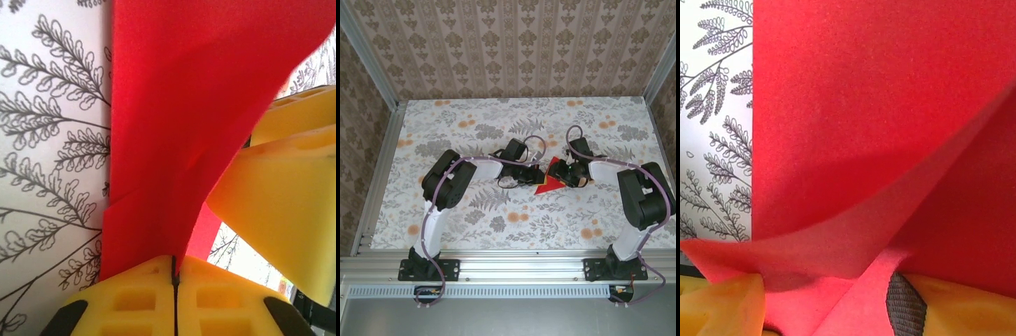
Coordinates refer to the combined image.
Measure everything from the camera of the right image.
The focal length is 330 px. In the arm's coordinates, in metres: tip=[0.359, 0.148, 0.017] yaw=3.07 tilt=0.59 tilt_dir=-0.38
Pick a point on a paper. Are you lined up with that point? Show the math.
Paper: at (893, 88)
Where the gripper would land: (833, 286)
Error right in the image: about 0.016 m
Error up in the image: about 0.056 m
Image right, in the arm's axes = (cos(yaw), sin(yaw)) = (cos(3.07), sin(3.07)) = (-0.997, 0.072)
Image up, in the arm's axes = (-sin(yaw), cos(yaw)) = (-0.072, -0.997)
Move = error right * image right + error up * image up = 0.016 * (-0.997, 0.072) + 0.056 * (-0.072, -0.997) = (-0.020, -0.055) m
New position = tip + move = (0.359, 0.148) + (-0.020, -0.055) = (0.339, 0.093) m
Distance to move = sqrt((-0.020)^2 + (-0.055)^2) = 0.059 m
Lined up (within 0.02 m)? 0.059 >= 0.02, so no
